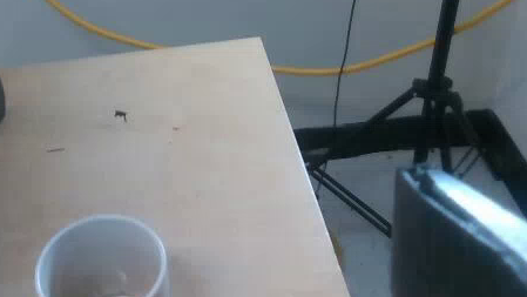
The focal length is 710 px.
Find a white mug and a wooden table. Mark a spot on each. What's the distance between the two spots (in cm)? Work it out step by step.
White mug: pixel (101, 276), depth ≈ 49.0 cm
Wooden table: pixel (177, 129), depth ≈ 67.0 cm
Gap in the image plane ≈ 10.2 cm
Depth gap = 67.0 − 49.0 = 18.0 cm
Distance = √(gap in the image plane² + depth gap²) = √(10.2² + 18.0²) = 20.7 cm
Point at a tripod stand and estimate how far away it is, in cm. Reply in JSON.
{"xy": [441, 82], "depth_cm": 117.4}
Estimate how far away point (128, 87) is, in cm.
72.5
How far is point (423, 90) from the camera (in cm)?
119.5
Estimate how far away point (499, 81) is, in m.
1.458
